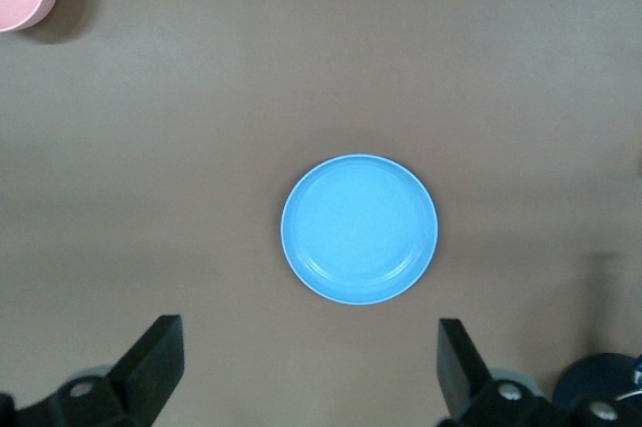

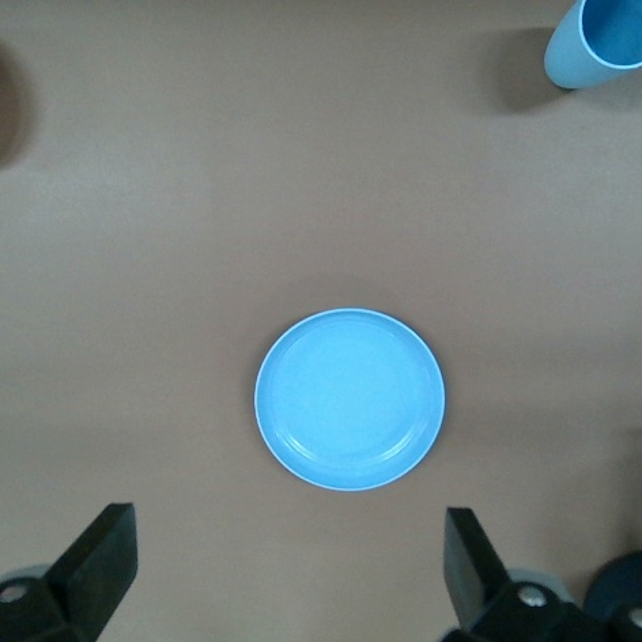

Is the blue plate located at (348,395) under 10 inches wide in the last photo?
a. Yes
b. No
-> a
